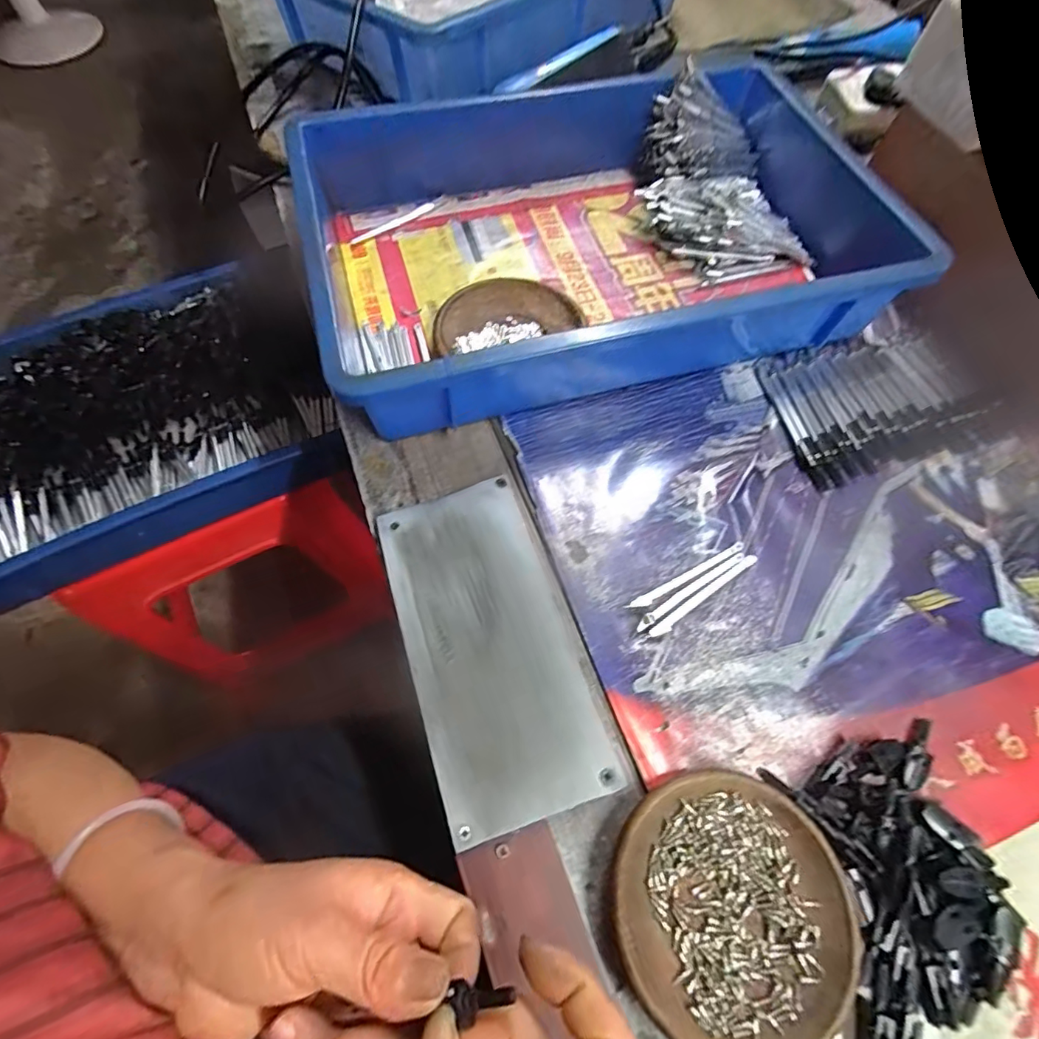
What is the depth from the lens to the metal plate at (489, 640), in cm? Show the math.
Opposite edges: (435, 500), (546, 819)
True size across the line of sight ~ 20.4 cm
Apparent size = sqrt((546 - 435)**2 + (819 - 500)**2) = 338 px
Focal length ~ 500 px
Distance = focal length * true size / apparent size = 500 * 20.4 / 338 = 30.2 cm
